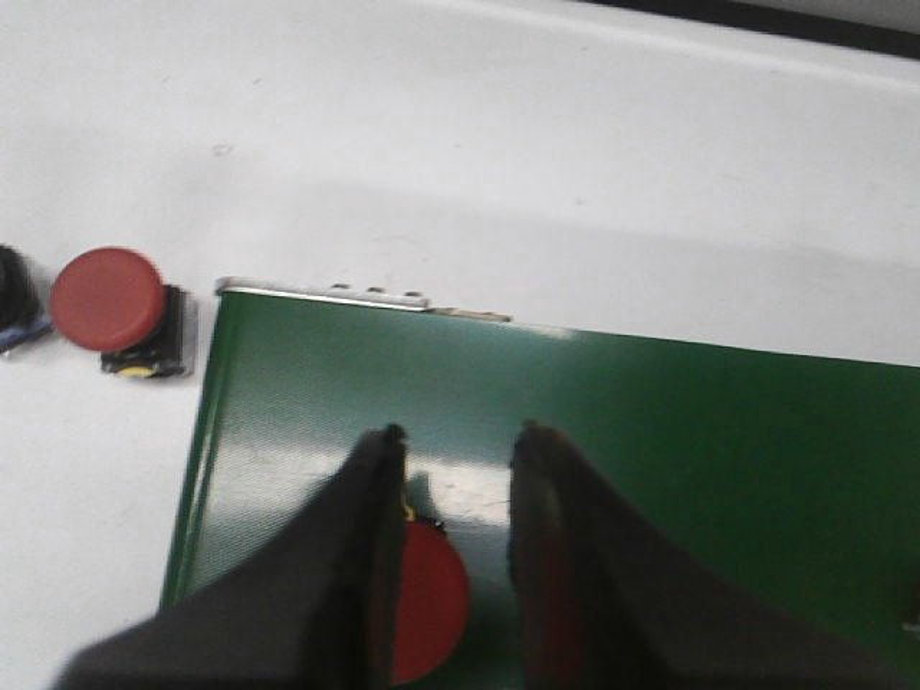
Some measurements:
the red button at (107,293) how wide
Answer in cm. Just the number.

3.9

